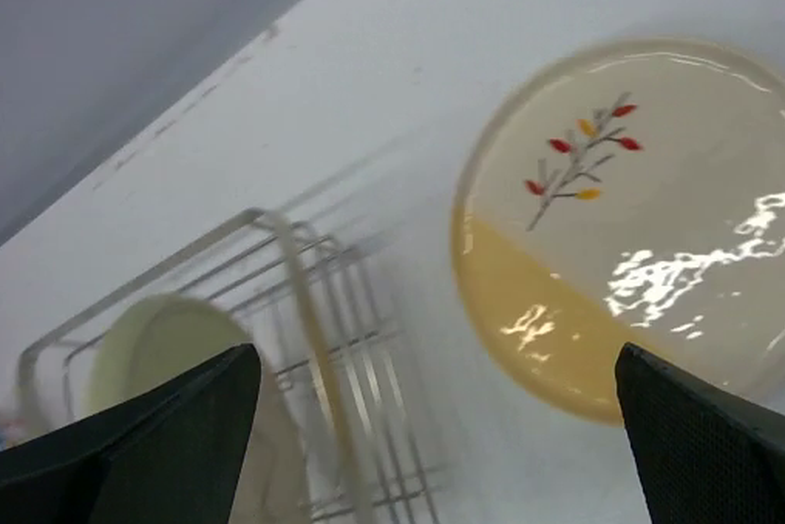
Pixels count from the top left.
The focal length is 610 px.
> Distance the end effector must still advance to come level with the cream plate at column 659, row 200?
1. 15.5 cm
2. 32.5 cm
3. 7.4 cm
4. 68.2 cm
1.
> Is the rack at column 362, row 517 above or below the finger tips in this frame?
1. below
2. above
1.
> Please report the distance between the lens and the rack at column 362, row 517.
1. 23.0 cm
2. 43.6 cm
2.
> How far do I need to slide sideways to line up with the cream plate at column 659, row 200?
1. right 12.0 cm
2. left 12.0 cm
1.
